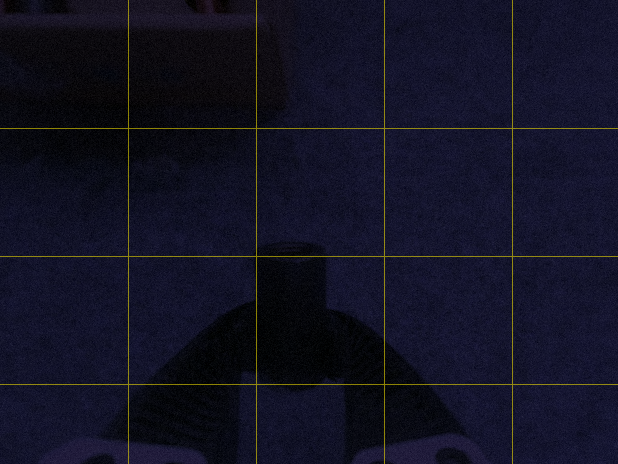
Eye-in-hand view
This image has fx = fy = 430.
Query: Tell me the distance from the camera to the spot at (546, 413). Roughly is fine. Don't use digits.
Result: Fifteen centimetres
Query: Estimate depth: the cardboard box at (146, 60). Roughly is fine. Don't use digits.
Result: Fourteen centimetres
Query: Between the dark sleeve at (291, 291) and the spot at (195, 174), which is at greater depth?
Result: The spot at (195, 174)
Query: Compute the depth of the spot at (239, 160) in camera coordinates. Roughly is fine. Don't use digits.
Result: Seventeen centimetres
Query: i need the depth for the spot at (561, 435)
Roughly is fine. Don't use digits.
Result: Fifteen centimetres
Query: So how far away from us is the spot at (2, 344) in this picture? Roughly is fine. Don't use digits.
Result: Sixteen centimetres
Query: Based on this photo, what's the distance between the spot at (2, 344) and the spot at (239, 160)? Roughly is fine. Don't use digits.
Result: Eleven centimetres
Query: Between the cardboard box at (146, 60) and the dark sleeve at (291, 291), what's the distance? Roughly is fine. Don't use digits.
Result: Nine centimetres
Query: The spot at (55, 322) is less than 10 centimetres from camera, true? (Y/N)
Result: N
